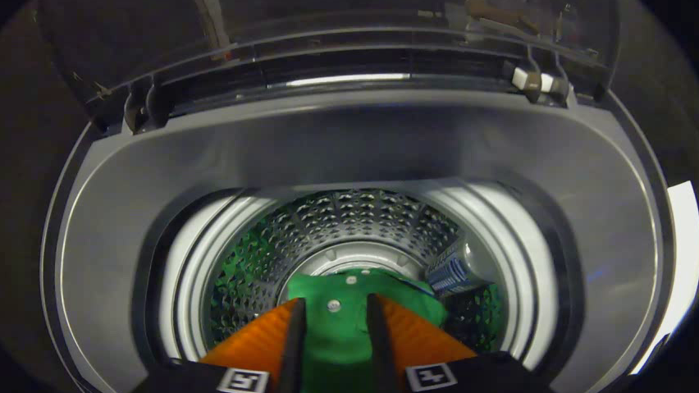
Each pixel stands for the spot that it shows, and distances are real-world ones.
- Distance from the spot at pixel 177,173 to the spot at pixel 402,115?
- around 13.3 centimeters
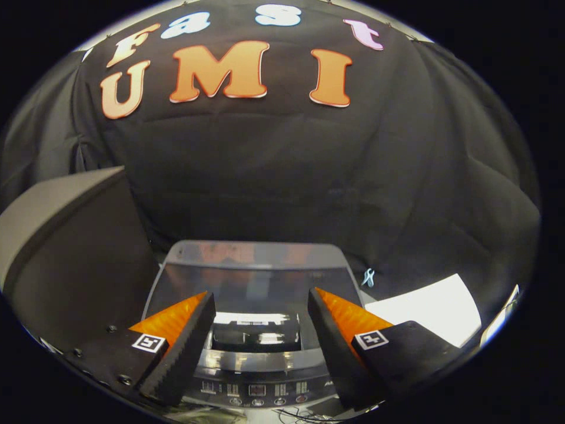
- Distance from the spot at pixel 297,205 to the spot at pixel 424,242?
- around 74.4 centimeters
